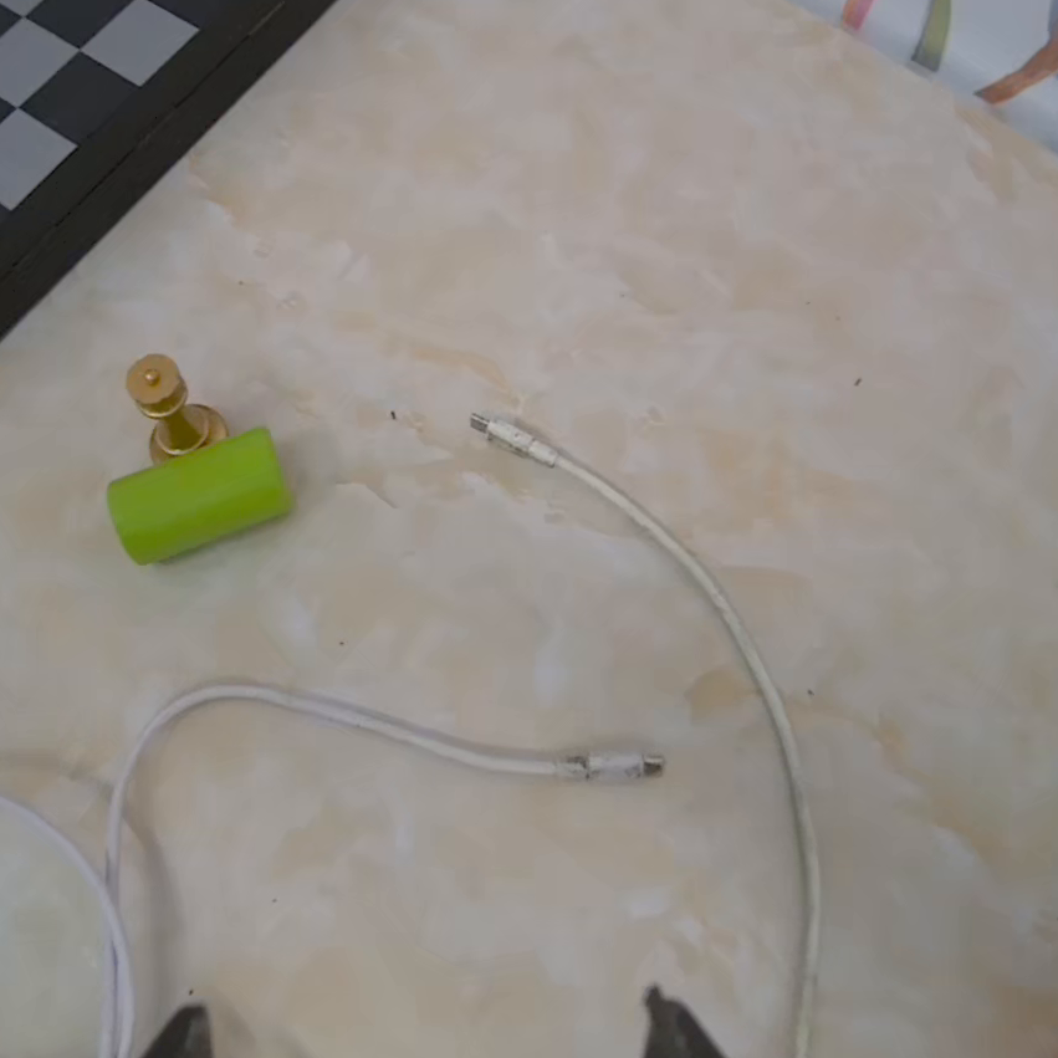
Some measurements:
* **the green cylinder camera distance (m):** 0.278
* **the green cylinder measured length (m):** 0.058
